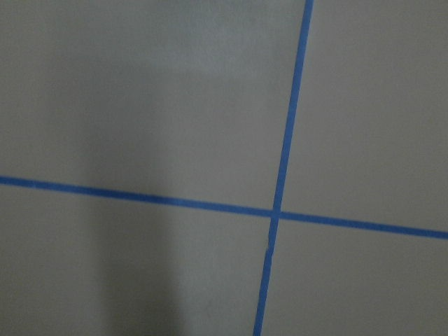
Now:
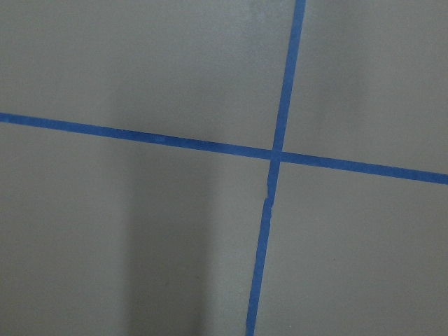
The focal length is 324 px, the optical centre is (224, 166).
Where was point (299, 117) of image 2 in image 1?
[294, 183]
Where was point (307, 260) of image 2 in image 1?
[300, 298]
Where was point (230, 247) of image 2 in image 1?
[237, 291]
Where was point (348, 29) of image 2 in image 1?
[332, 112]
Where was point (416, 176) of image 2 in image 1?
[383, 228]
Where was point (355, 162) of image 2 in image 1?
[338, 218]
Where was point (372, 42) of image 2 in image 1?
[350, 123]
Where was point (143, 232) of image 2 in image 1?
[161, 282]
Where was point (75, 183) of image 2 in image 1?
[99, 241]
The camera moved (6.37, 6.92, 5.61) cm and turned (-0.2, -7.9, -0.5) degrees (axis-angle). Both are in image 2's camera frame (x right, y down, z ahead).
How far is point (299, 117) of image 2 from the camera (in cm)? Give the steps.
In image 1: (294, 183)
Lens distortion: small
With the camera's turn undone = (294, 183) rotated by (0.2, 7.9, 0.5) degrees = (342, 183)
Shift in y = 183 - 117 = 66 px
Pixels from centre = 183 - 166 = 17 px
Depth = (focal length * move down - pixels from centre * move ahead) / shift = (324 * 6.92 - 17 * 5.61) / 66 = (2242.08 - 95.37) / 66 = 2146.71 / 66 = 32.5 cm
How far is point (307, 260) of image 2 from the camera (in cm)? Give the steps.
In image 1: (300, 298)
Lens distortion: small
With the camera's turn undone = (300, 298) rotated by (0.2, 7.9, 0.5) degrees = (348, 303)
Shift in y = 303 - 260 = 43 px
Pixels from centre = 303 - 166 = 137 px
Depth = (focal length * move down - pixels from centre * move ahead) / shift = (324 * 6.92 - 137 * 5.61) / 43 = (2242.08 - 768.57) / 43 = 1473.51 / 43 = 34.3 cm
